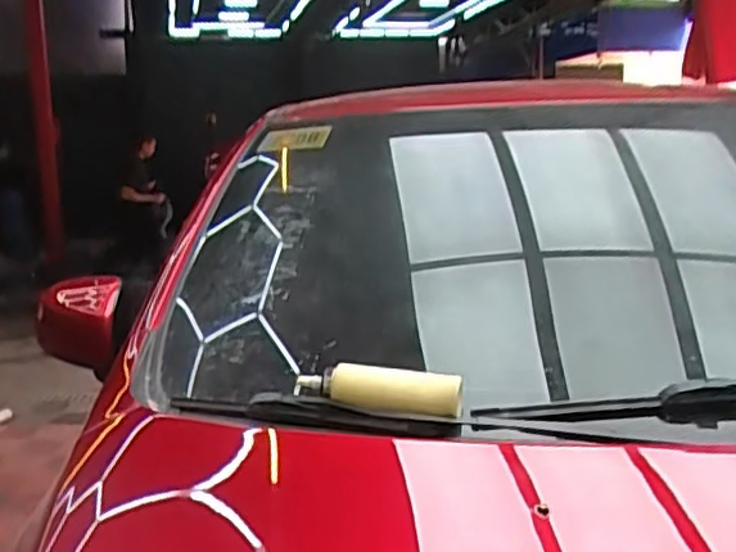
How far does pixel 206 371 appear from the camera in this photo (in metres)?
1.03

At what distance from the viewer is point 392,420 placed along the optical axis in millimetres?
868

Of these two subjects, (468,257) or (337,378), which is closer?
(337,378)

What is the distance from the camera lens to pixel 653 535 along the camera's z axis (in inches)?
55.89

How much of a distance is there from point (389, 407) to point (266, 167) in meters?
1.03

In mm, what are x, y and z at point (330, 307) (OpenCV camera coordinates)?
(-53, 45, 1066)

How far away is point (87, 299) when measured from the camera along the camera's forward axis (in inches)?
55.10

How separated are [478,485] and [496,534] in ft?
0.43

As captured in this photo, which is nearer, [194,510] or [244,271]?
[244,271]

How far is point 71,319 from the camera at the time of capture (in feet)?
4.41

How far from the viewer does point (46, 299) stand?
141.5 cm

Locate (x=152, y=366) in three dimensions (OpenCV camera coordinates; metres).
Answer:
(-0.313, 0.131, 1.070)

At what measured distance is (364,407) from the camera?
34.58 inches

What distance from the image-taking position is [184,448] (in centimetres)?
151.2

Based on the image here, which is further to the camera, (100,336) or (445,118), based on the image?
(445,118)

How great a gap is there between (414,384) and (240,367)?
0.27 metres

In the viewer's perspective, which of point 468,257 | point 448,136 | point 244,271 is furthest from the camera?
point 468,257

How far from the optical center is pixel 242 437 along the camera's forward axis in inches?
57.31

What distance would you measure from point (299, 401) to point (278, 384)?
0.07 m

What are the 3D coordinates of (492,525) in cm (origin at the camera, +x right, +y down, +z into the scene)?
(25.1, 50.5, 153.3)

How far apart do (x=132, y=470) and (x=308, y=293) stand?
0.75 metres

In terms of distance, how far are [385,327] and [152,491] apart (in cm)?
84.0

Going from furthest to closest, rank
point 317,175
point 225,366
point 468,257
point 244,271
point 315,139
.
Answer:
1. point 468,257
2. point 315,139
3. point 317,175
4. point 244,271
5. point 225,366
